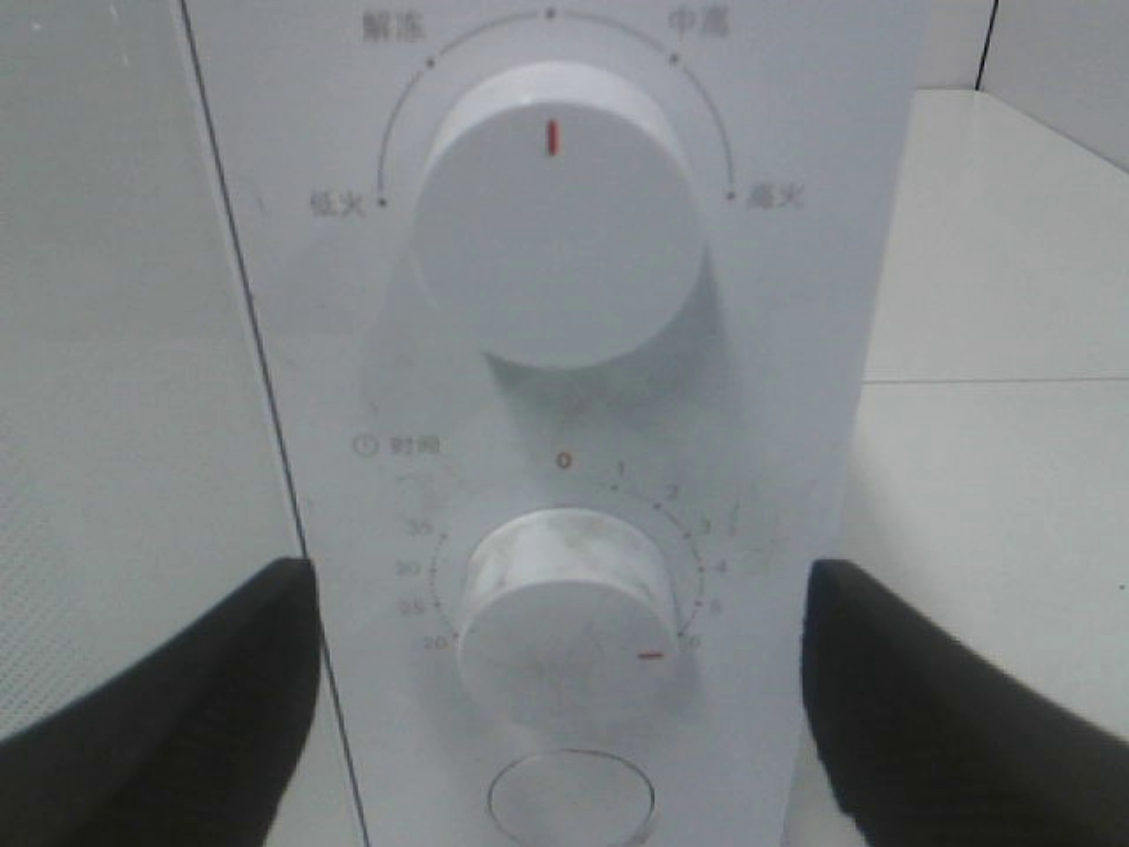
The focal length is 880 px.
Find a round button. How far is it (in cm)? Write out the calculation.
Pixel: (570, 802)
Edges: (489, 797), (653, 797)
Apparent size = 653 - 489 = 164 px
True size ≈ 3.7 cm
Depth = focal length × true size / apparent size = 880 × 3.7 / 164 = 19.9 cm
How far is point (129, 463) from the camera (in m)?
0.16
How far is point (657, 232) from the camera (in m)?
0.12
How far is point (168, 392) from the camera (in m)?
0.15
